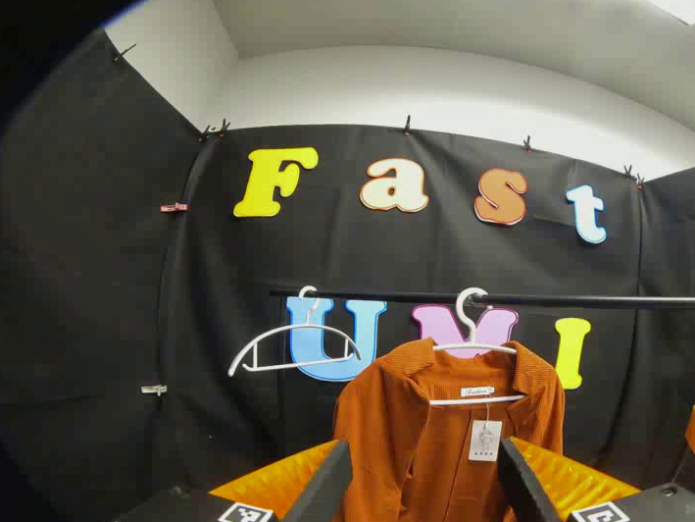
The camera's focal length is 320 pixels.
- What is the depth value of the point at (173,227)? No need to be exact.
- The camera is 110 cm from the point at (173,227).
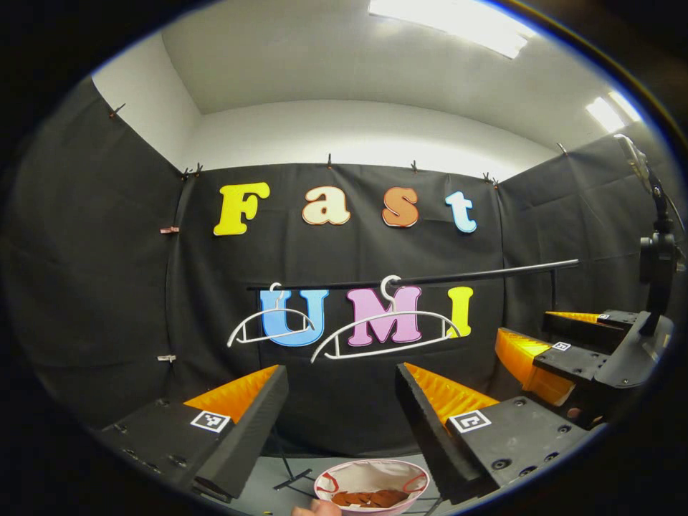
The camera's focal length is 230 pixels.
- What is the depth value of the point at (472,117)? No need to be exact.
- The camera is 178 cm from the point at (472,117).
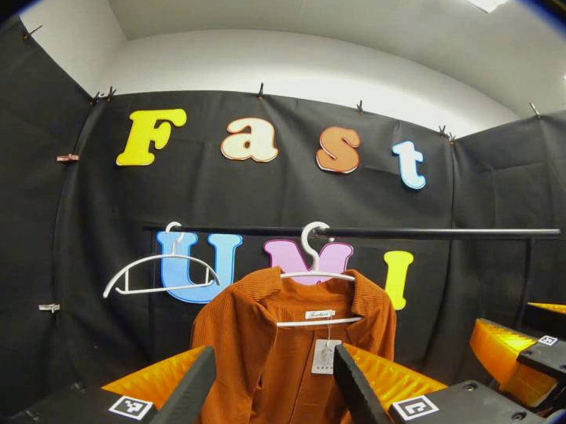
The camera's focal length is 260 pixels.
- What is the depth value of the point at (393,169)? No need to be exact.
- The camera is 107 cm from the point at (393,169).
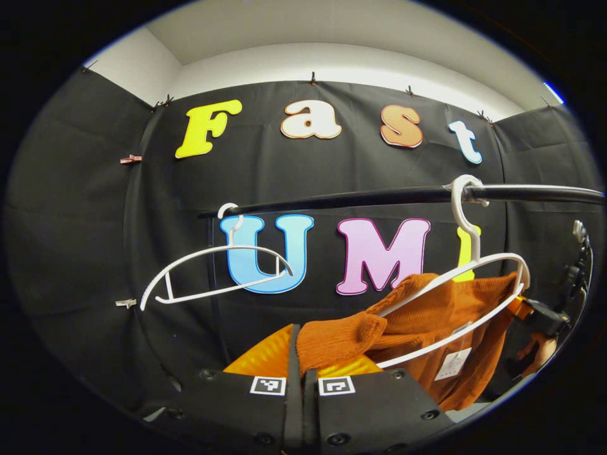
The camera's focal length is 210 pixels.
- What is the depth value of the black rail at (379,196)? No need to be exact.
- The camera is 20 cm from the black rail at (379,196).
